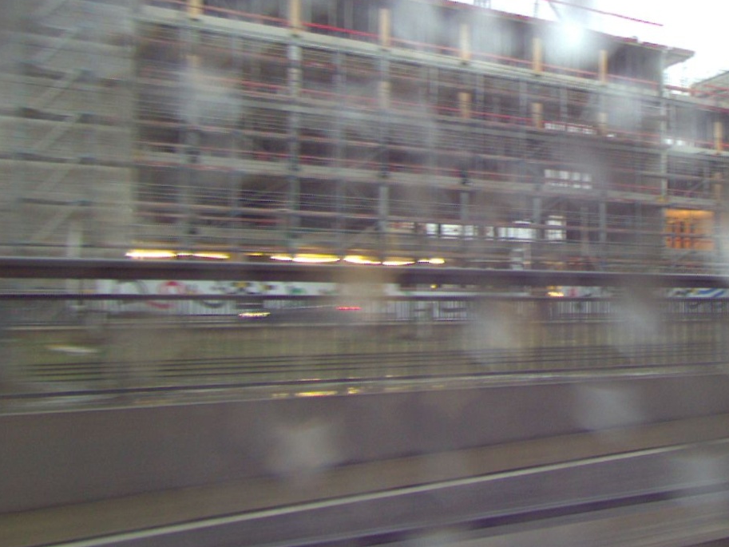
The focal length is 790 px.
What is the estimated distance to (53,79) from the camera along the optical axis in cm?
4306

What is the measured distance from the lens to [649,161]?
2203 inches

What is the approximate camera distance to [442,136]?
176 ft

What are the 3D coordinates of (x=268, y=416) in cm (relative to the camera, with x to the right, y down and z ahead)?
(-91, 138, 816)

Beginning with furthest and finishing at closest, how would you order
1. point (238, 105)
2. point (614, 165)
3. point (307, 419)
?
point (614, 165)
point (238, 105)
point (307, 419)

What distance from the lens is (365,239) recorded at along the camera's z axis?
47.7 m

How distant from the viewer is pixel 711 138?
56.9 meters

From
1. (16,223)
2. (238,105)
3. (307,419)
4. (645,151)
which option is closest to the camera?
(307,419)

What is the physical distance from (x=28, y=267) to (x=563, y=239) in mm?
31296

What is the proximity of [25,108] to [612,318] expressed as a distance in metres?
29.7

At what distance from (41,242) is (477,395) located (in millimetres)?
37742

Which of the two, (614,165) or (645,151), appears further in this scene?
(645,151)

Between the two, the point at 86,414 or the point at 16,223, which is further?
the point at 16,223

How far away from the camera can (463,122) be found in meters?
50.0

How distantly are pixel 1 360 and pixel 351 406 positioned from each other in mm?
3185

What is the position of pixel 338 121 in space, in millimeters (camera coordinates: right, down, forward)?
(-1398, -9132, 50682)

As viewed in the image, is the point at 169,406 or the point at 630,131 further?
the point at 630,131

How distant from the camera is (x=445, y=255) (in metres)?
48.6

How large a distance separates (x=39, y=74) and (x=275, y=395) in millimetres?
39104

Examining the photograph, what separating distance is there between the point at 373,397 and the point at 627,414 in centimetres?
343

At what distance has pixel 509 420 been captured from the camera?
9057 millimetres

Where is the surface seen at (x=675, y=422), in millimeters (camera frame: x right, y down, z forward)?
(4133, 1901, 9890)

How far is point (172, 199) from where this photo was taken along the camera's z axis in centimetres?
4286
